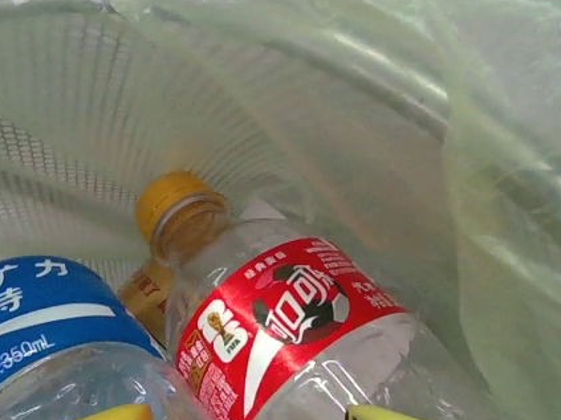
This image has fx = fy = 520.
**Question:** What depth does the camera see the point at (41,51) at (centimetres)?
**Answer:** 10.3 centimetres.

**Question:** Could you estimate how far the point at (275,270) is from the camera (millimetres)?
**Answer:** 132 millimetres.

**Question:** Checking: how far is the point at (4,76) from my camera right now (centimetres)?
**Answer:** 11.1 centimetres.

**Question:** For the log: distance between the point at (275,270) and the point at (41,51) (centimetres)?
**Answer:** 7.3 centimetres.

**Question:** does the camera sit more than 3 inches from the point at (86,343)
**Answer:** Yep.

